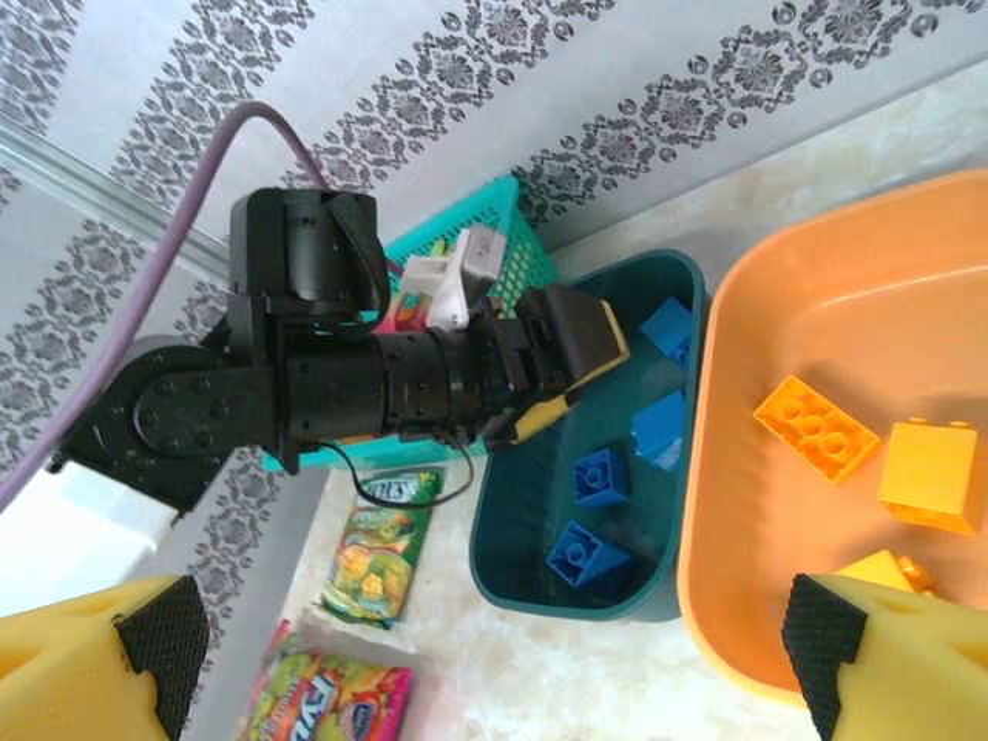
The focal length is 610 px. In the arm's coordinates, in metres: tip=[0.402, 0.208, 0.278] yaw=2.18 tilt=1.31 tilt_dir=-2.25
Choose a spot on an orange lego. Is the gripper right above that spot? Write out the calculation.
Orange lego: at (883, 570)
Going straight down, the gripper lands: below the picture
Gap right in the picture ≈ 0.006 m
Gap up in the picture ≈ 0.075 m
Picture right, in the arm's axes = (cos(yaw), sin(yaw)) = (cos(2.18), sin(2.18)) = (-0.572, 0.820)
Picture up, in the arm's axes = (-sin(yaw), cos(yaw)) = (-0.820, -0.572)
Move = gap right · picture right + gap up · picture up = 0.006 · (-0.572, 0.820) + 0.075 · (-0.820, -0.572) = (-0.065, -0.038) m
Target = tip + move = (0.402, 0.208) + (-0.065, -0.038) = (0.337, 0.170) m
Distance to move = √((-0.065)² + (-0.038)²) = 0.075 m
Lined up (within 0.02 m)? 0.075 ≥ 0.02, so no
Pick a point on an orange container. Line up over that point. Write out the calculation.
Orange container: at (862, 301)
Going straight down, the gripper lands: below the picture
Gap right in the picture ≈ 0.051 m
Gap up in the picture ≈ 0.232 m
Picture right, in the arm's axes = (cos(yaw), sin(yaw)) = (cos(2.18), sin(2.18)) = (-0.572, 0.820)
Picture up, in the arm's axes = (-sin(yaw), cos(yaw)) = (-0.820, -0.572)
Move = gap right · picture right + gap up · picture up = 0.051 · (-0.572, 0.820) + 0.232 · (-0.820, -0.572) = (-0.219, -0.091) m
Target = tip + move = (0.402, 0.208) + (-0.219, -0.091) = (0.183, 0.117) m
Distance to move = √((-0.219)² + (-0.091)²) = 0.237 m
Lined up to begin with (within 0.02 m)? 0.237 ≥ 0.02, so no
